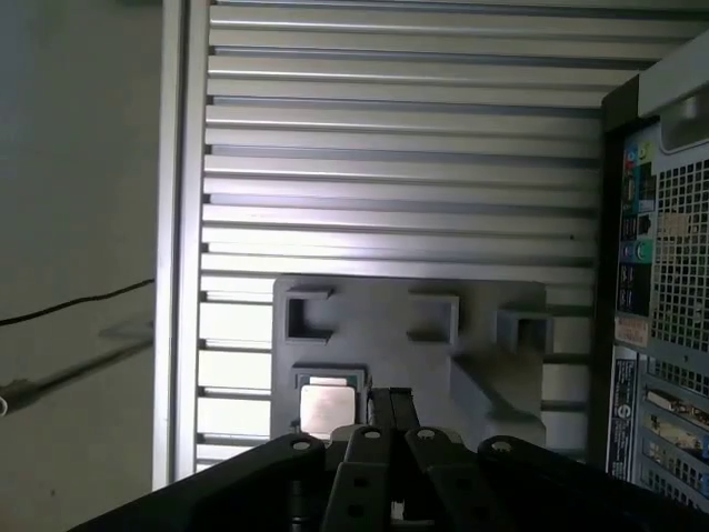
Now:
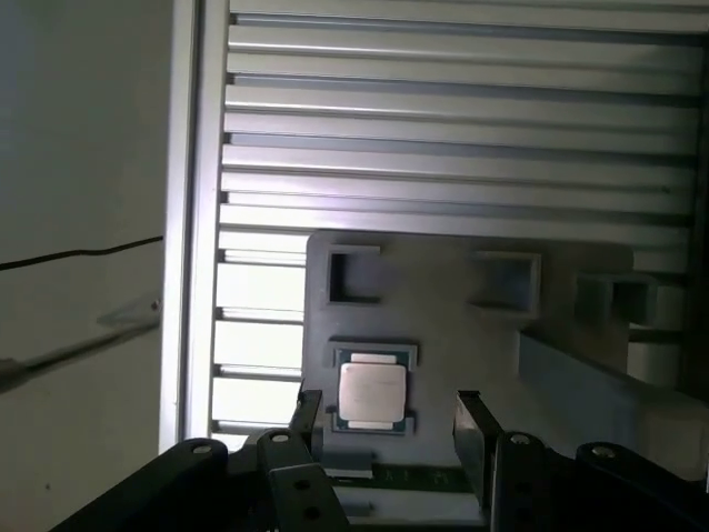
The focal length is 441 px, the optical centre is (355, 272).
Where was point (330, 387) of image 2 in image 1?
[293, 405]
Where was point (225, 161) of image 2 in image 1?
[205, 218]
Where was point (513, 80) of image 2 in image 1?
[444, 147]
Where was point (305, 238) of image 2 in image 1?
[272, 280]
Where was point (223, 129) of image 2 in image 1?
[203, 191]
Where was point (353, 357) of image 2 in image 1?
[312, 380]
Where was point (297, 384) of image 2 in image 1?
[268, 402]
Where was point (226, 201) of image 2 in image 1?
[206, 251]
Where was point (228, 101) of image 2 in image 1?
[207, 168]
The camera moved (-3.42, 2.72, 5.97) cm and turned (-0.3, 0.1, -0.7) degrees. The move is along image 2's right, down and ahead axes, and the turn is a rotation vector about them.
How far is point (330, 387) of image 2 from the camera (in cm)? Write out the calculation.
Same point in image 1: (293, 405)
Lens distortion: small
With the camera's turn undone = (293, 405) rotated by (0.3, -0.1, 0.7) degrees = (291, 402)
Shift in x = 291 − 330 = -39 px
Pixels from centre = 291 − 355 = -64 px
Depth = (focal length × move right − pixels from centre × move ahead) / shift = (441 × (-3.42) − (-64) × 5.97) / (-39) = (-1508.22 − (-382.08)) / (-39) = -1126.14 / (-39) = 28.9 cm
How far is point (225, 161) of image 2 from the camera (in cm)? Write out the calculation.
Same point in image 1: (205, 218)
Lens distortion: small
With the camera's turn undone = (205, 218) rotated by (0.3, -0.1, 0.7) degrees = (205, 214)
Shift in y = 214 − 161 = 53 px
Pixels from centre = 214 − 272 = -58 px
Depth = (focal length × move down − pixels from centre × move ahead) / shift = (441 × 2.72 − (-58) × 5.97) / 53 = (1199.52 − (-346.26)) / 53 = 1545.78 / 53 = 29.2 cm
